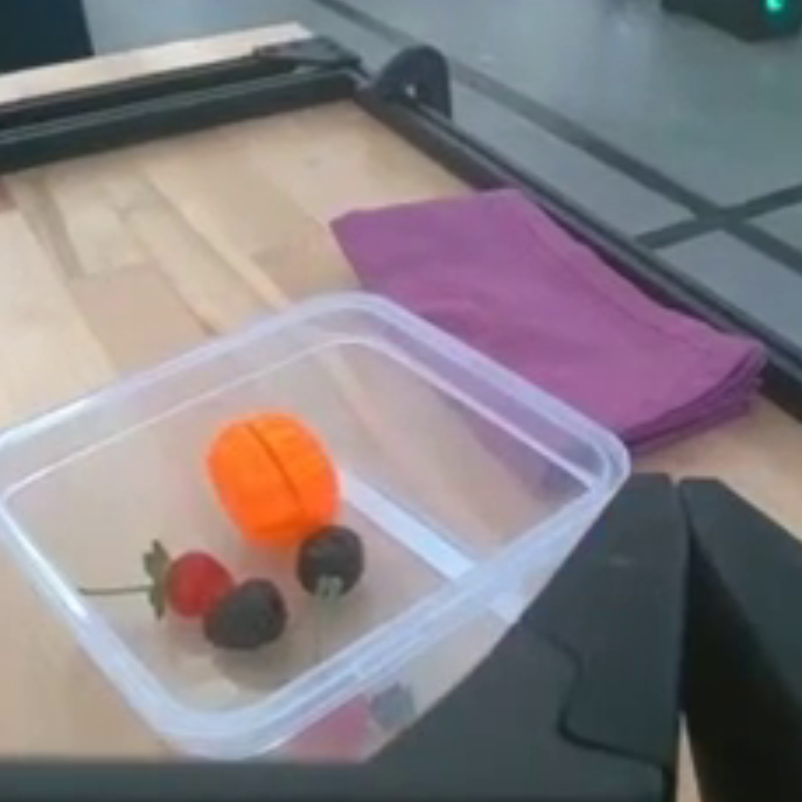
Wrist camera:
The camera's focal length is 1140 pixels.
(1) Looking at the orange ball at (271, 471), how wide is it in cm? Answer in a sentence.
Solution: The span of the orange ball at (271, 471) from edge to edge is 4 cm.
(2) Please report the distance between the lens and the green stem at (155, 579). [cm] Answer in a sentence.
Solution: Looking through the camera, the green stem at (155, 579) is about 40 cm away.
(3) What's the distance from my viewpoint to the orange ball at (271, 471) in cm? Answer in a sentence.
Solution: The camera sees the orange ball at (271, 471) at a depth of 41 cm.
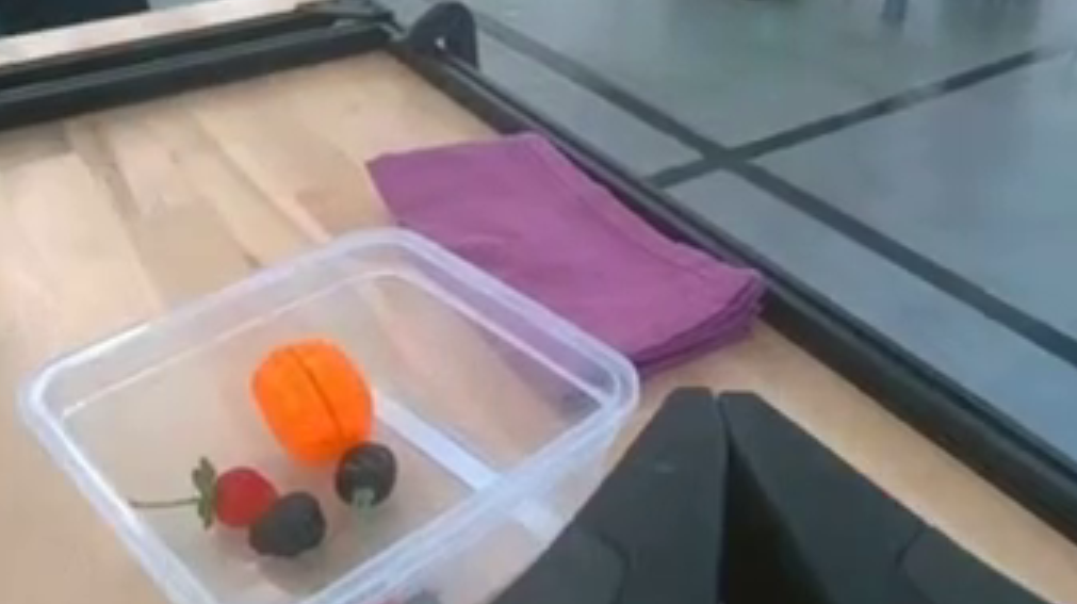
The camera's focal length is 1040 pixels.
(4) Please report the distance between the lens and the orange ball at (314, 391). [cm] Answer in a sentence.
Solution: Looking through the camera, the orange ball at (314, 391) is about 41 cm away.
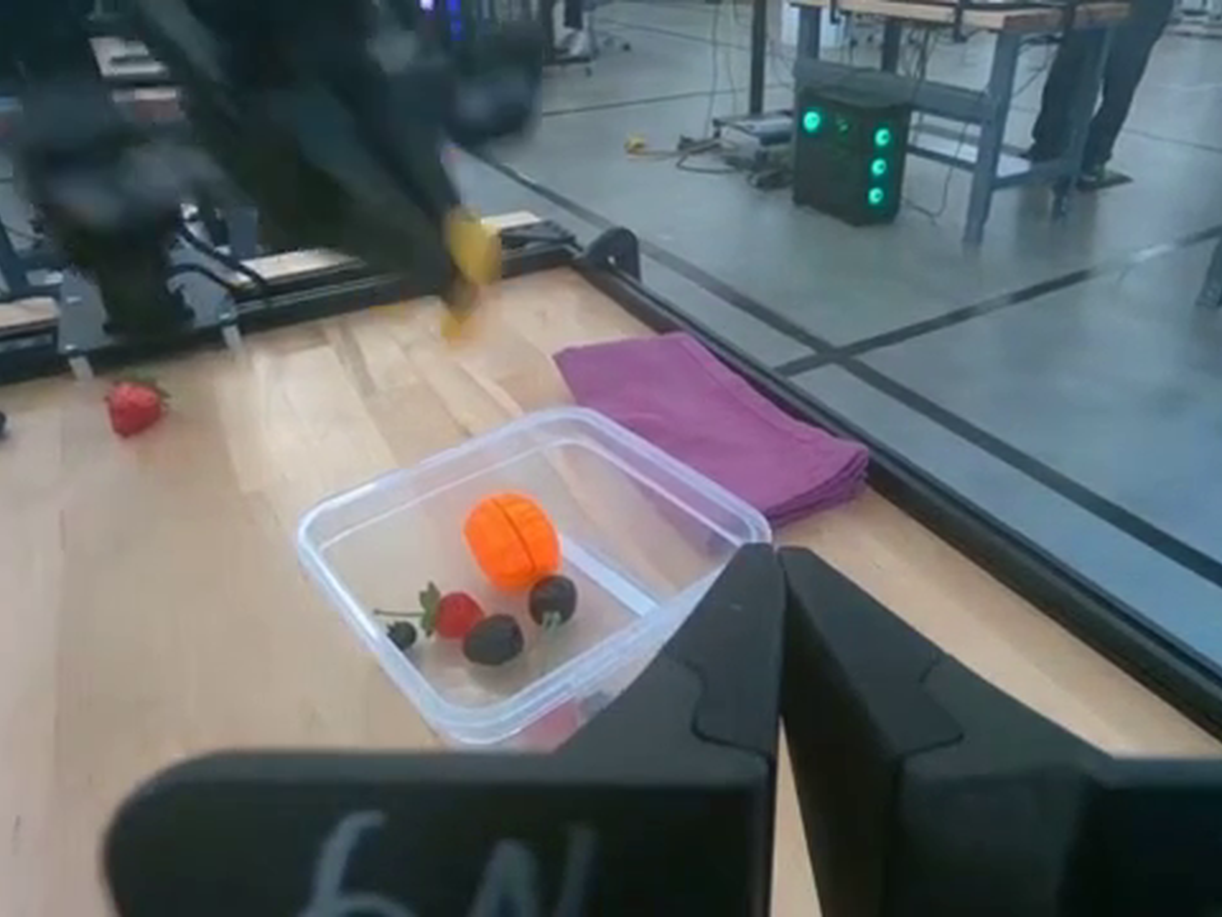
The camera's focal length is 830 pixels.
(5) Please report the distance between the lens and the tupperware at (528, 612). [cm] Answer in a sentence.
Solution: Looking through the camera, the tupperware at (528, 612) is about 42 cm away.
